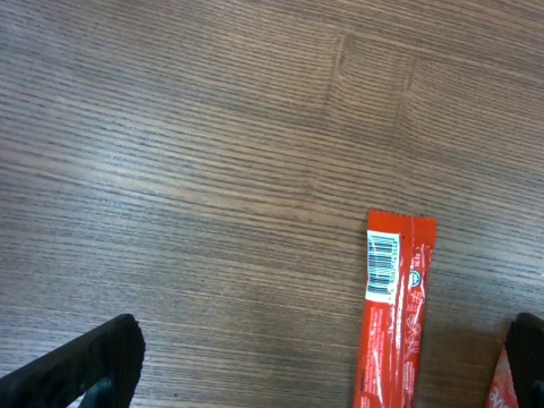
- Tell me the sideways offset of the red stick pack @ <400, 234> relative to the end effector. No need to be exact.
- 4 cm to the right.
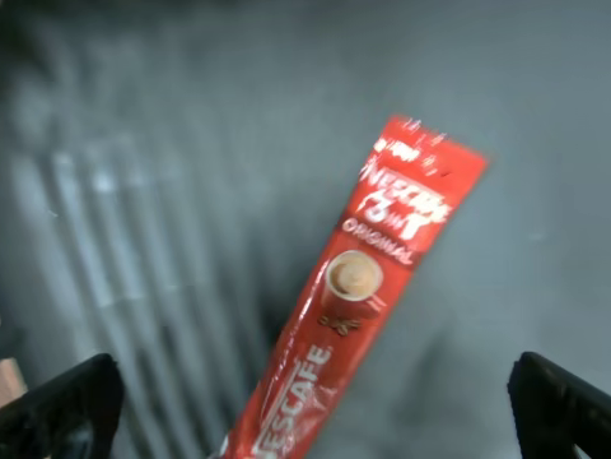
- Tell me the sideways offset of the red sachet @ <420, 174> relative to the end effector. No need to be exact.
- 3 cm to the right.
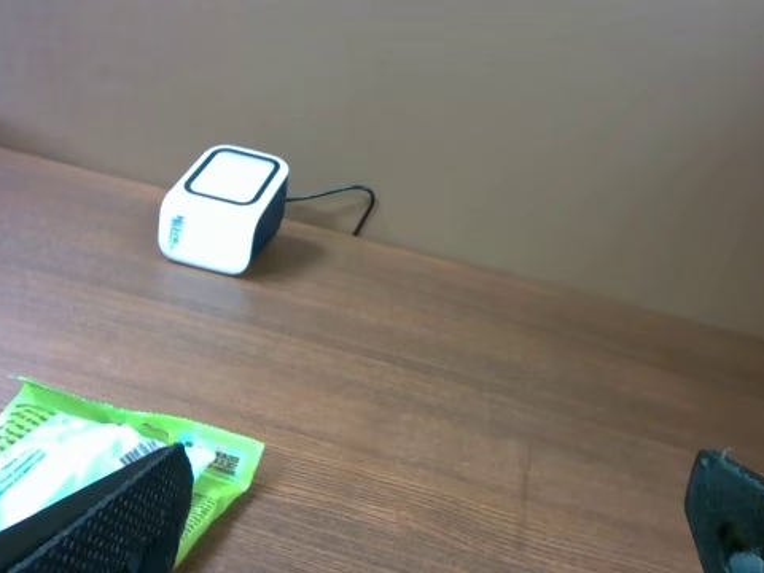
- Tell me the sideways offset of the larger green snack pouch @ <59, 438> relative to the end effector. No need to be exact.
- 19 cm to the left.
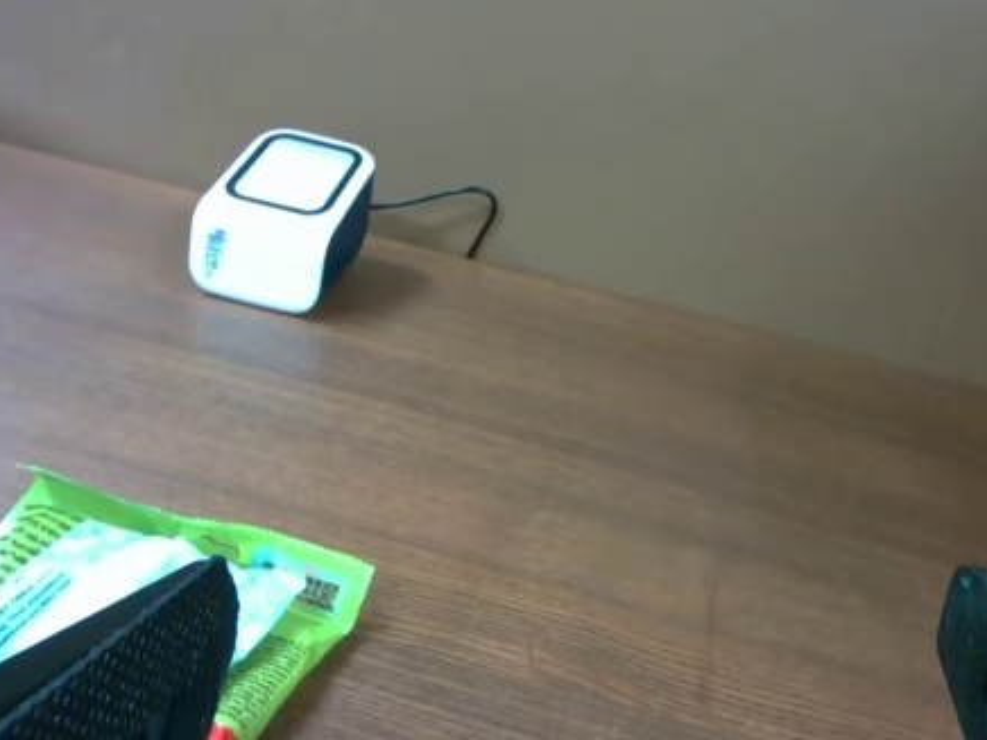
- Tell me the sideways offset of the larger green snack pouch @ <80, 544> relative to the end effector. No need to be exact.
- 17 cm to the left.
